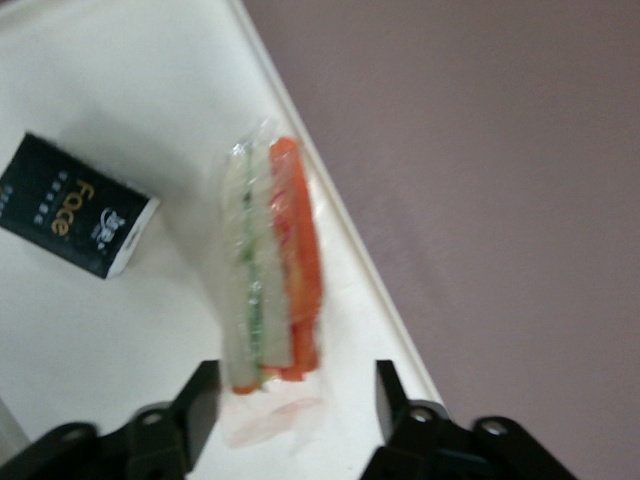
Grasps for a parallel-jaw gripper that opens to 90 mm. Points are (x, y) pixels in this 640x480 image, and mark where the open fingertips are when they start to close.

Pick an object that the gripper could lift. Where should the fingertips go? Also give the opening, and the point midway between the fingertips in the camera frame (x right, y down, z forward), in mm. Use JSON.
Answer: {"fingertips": [[184, 339], [365, 302]], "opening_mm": 82, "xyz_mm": [-21, 36, 173]}

